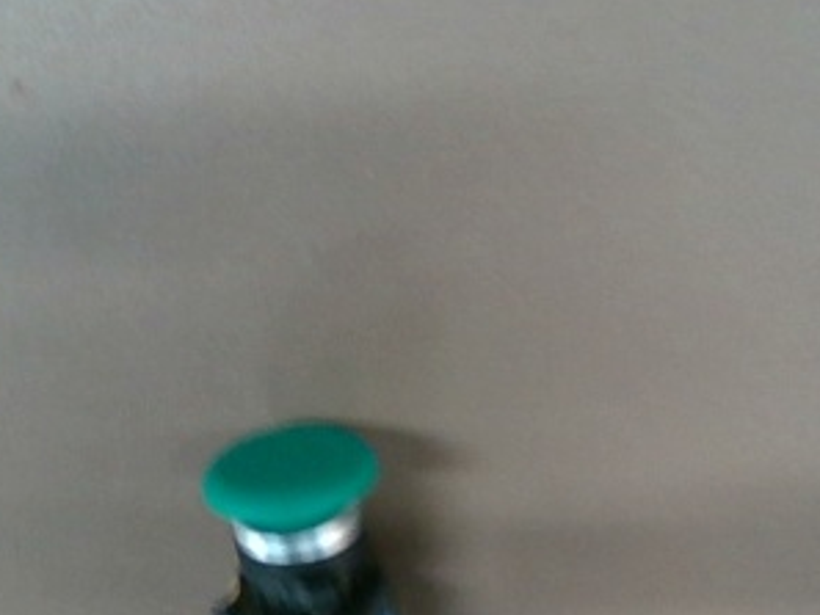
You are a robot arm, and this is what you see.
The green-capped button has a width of 3.8 cm.
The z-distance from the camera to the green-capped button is 23.1 cm.
